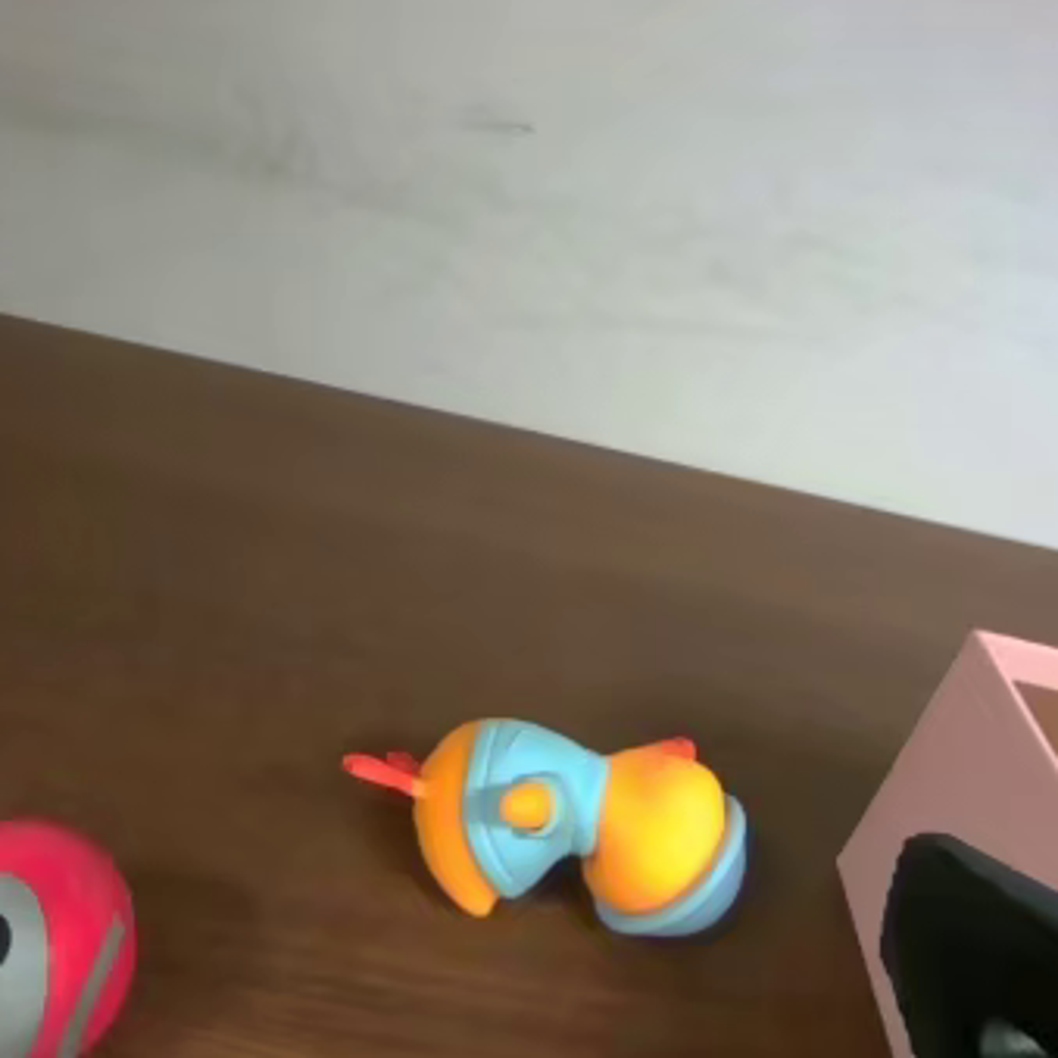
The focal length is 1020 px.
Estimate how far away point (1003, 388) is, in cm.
57.4
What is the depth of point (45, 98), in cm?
56.7
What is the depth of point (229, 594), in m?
0.423
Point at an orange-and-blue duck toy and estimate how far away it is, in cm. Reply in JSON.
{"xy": [525, 800], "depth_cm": 28.2}
